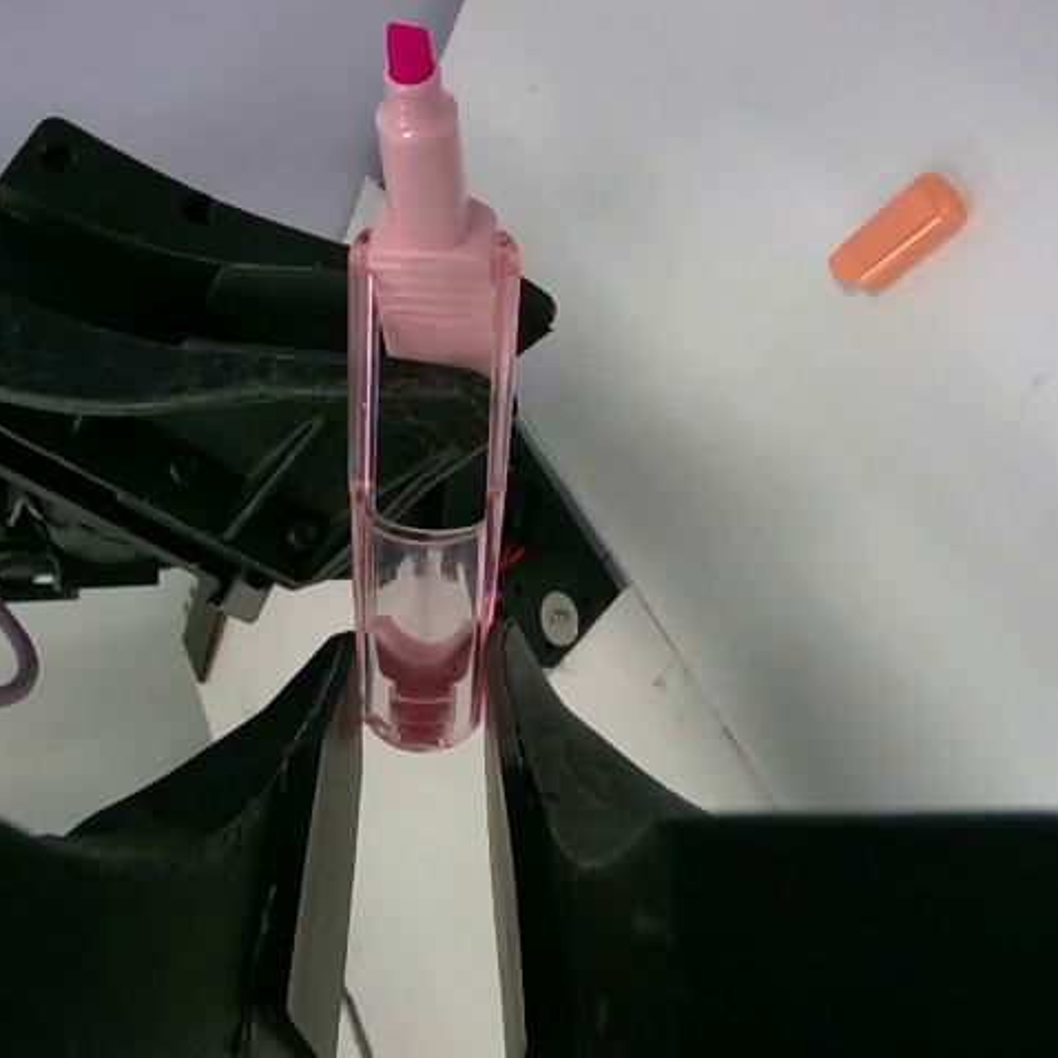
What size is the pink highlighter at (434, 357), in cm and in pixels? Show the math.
True span: about 10.2 cm
Opposite edges: (434, 60), (434, 749)
Span in pixels = 749 - 60 = 689 px
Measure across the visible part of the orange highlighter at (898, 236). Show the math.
True span: about 2.2 cm
Opposite edges: (877, 212), (918, 259)
Span in pixels = sqrt((918 - 877)^2 + (259 - 212)^2) = 62 px
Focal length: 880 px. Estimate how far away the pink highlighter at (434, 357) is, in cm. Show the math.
Depth = focal length * true span / span in pixels = 880 * 10.2 / 689 = 13.0 cm
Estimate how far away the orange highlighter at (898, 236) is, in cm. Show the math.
Depth = focal length * true span / span in pixels = 880 * 2.2 / 62 = 31.2 cm
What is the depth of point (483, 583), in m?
0.141
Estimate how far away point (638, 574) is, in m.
0.438
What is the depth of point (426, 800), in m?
0.614
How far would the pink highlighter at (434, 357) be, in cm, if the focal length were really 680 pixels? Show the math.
Depth = focal length * true span / span in pixels = 680 * 10.2 / 689 = 10.1 cm
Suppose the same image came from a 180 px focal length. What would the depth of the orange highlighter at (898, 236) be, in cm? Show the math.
Depth = focal length * true span / span in pixels = 180 * 2.2 / 62 = 6.4 cm
